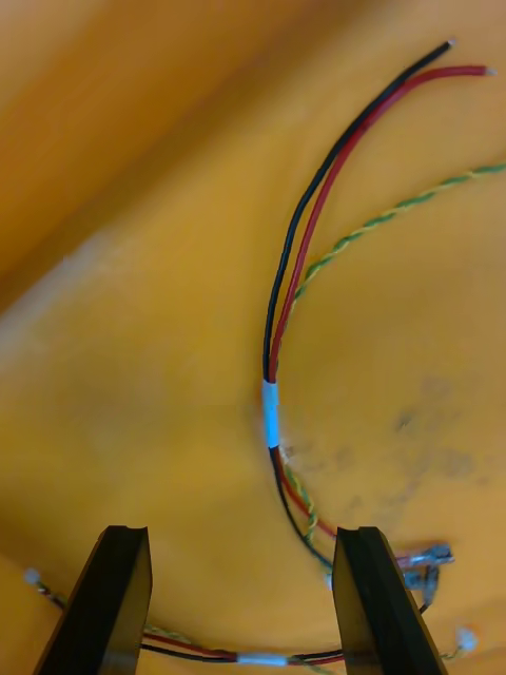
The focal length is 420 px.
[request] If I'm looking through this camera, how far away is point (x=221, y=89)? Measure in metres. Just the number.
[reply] 0.094
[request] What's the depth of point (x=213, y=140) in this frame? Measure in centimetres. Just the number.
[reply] 9.7
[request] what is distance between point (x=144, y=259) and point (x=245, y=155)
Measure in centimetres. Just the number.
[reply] 3.7
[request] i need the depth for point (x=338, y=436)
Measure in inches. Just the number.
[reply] 5.4
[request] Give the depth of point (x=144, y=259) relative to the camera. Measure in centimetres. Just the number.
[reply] 11.0
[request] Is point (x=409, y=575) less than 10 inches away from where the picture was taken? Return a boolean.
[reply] true
